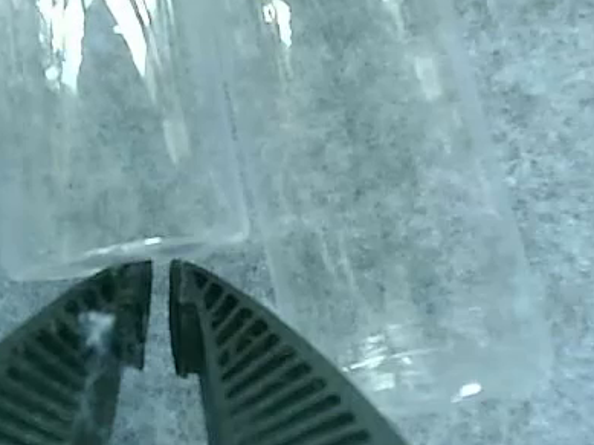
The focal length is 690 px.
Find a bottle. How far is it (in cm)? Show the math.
Location: (385, 224)
Edges: (238, 134), (463, 62)
Apparent span = sqrt((463 - 238)**2 + (134 - 62)**2) = 236 px
Physical span ~ 5.1 cm
Distance from the camera = focal length * physical span / apparent span = 690 * 5.1 / 236 = 14.9 cm
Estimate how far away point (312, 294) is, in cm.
13.9
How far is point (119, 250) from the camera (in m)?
0.139
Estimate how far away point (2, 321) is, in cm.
13.7
